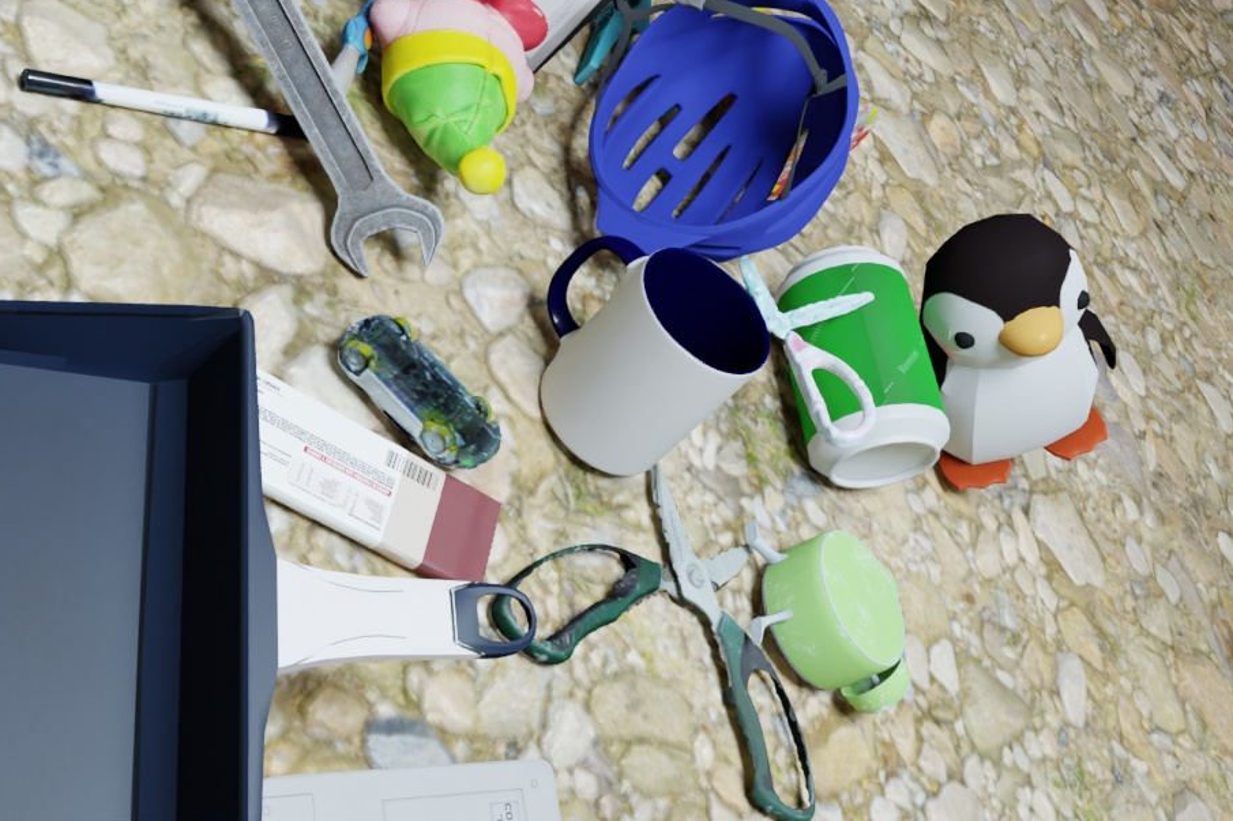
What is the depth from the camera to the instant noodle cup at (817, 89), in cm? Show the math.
Opposite edges: (716, 0), (778, 200)
True size parallel to the image plane ≈ 15.4 cm
Apparent size = √((778 − 716)² + (200 − 0)²) = 209 px
Focal length ≈ 1250 px
Depth = focal length × true size ÷ apparent size = 1250 × 15.4 ÷ 209 = 92.1 cm
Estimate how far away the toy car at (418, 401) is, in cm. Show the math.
Opposite edges: (351, 324), (487, 461)
True size parallel to the image plane ≈ 9.0 cm
Apparent size = √((487 − 351)² + (461 − 324)²) = 193 px
Depth = focal length × true size ÷ apparent size = 1250 × 9.0 ÷ 193 = 58.3 cm
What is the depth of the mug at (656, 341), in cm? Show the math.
Opposite edges: (624, 238), (624, 476)
True size parallel to the image plane ≈ 12.3 cm
Apparent size = 476 − 238 = 238 px
Depth = focal length × true size ÷ apparent size = 1250 × 12.3 ÷ 238 = 64.6 cm
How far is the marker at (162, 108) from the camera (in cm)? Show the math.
Opposite edges: (18, 77), (300, 128)
True size parallel to the image plane ≈ 13.4 cm
Apparent size = √((300 − 18)² + (128 − 77)²) = 287 px
Depth = focal length × true size ÷ apparent size = 1250 × 13.4 ÷ 287 = 58.4 cm
